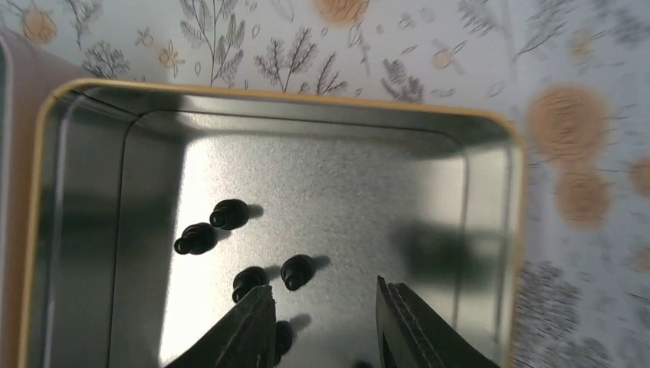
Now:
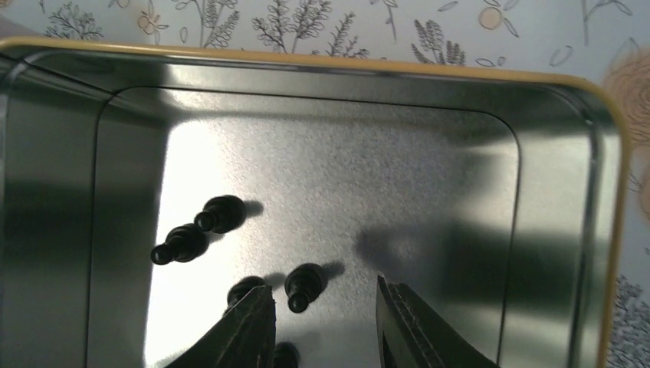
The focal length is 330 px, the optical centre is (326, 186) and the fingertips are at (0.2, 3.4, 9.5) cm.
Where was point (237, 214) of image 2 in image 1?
[242, 214]
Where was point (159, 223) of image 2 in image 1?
[176, 223]
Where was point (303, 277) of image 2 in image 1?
[296, 264]
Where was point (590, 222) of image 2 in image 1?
[507, 218]
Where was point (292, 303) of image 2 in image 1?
[288, 282]
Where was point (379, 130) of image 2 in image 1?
[357, 146]
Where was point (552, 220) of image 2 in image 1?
[485, 217]
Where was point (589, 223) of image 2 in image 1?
[506, 218]
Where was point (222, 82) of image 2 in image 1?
[231, 108]
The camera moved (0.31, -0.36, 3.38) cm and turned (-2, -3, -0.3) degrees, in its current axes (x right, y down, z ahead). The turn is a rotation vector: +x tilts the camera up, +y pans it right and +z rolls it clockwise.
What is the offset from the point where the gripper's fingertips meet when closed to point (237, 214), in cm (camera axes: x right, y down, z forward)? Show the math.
Match in image 1: (242, 214)
Lens distortion: small
Without the rotation = (242, 214) rotated by (2, 3, 0.3) degrees = (260, 202)
Parallax in x = 260 - 237 = 23 px
Pixels from centre = 260 - 326 = -66 px
Depth = (focal length · move right - pixels from centre · move ahead) / parallax = (330 · 0.31 - (-66) · 3.38) / 23 = (102.3 - (-223.08)) / 23 = 325.38 / 23 = 14.1 cm
Right of the camera = (x - centre x) · depth / focal length = (237 - 326) · 14.1 / 330 = -3.8 cm
Down from the camera = (y - centre y) · depth / focal length = (214 - 186) · 14.1 / 330 = 1.2 cm
From the fingertips = (right, down, depth) - fingertips = (-3.8, 1.2, 14.1) - (0.2, 3.4, 9.5) = (-4.0, -2.2, 4.6) cm
Between the fingers? no
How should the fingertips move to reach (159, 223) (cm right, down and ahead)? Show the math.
Match in image 1: (176, 223)
Lens distortion: small
Without the rotation = (176, 223) rotated by (2, 3, 0.3) degrees = (197, 210)
Parallax in x = 197 - 159 = 38 px
Pixels from centre = 197 - 326 = -129 px
Depth = (focal length · move right - pixels from centre · move ahead) / parallax = (330 · 0.31 - (-129) · 3.38) / 38 = (102.3 - (-436.02)) / 38 = 538.32 / 38 = 14.2 cm
Right of the camera = (x - centre x) · depth / focal length = (159 - 326) · 14.2 / 330 = -7.2 cm
Down from the camera = (y - centre y) · depth / focal length = (223 - 186) · 14.2 / 330 = 1.6 cm
From the fingertips = (right, down, depth) - fingertips = (-7.2, 1.6, 14.2) - (0.2, 3.4, 9.5) = (-7.4, -1.8, 4.7) cm
Between the fingers? no
